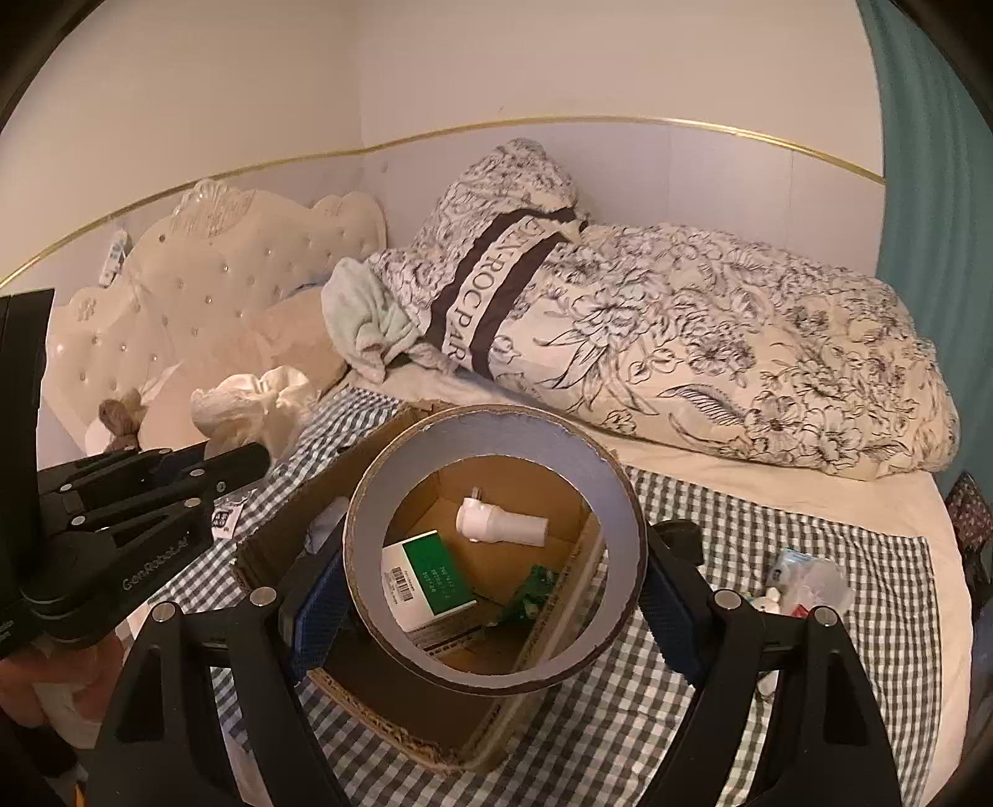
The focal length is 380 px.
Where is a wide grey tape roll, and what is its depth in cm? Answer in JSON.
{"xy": [463, 432], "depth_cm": 11.4}
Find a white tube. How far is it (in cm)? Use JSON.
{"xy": [484, 522], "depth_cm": 39.9}
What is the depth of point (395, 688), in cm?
27.5
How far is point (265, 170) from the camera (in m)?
1.075
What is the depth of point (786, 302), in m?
0.554
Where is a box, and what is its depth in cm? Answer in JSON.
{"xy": [446, 729], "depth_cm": 24.4}
